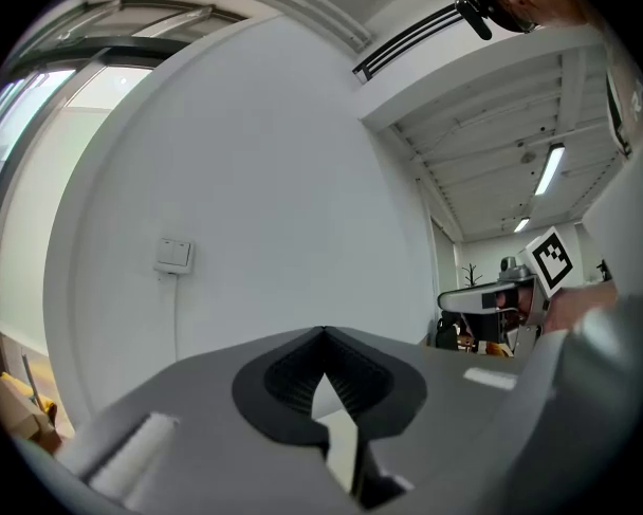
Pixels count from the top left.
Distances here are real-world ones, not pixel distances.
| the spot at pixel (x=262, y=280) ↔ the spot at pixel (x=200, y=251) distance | 18.3cm |
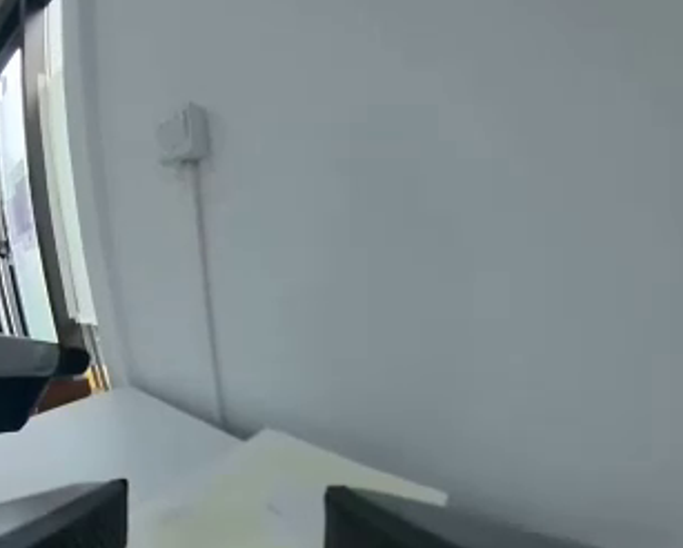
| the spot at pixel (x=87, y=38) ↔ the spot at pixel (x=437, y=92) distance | 75.7cm |
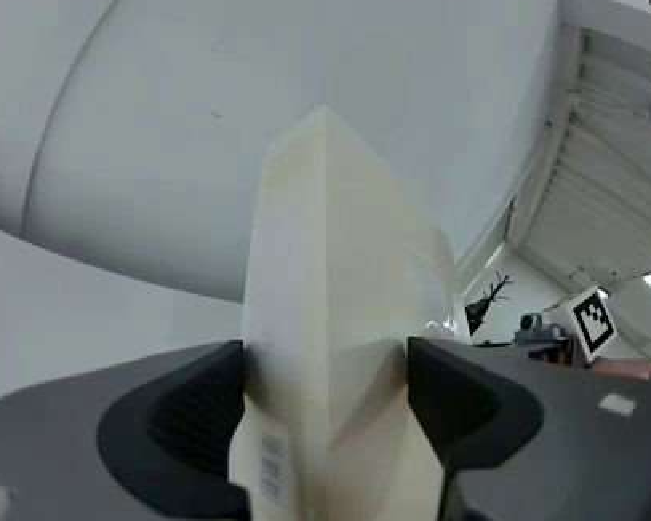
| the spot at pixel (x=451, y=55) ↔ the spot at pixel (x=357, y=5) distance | 29.8cm |
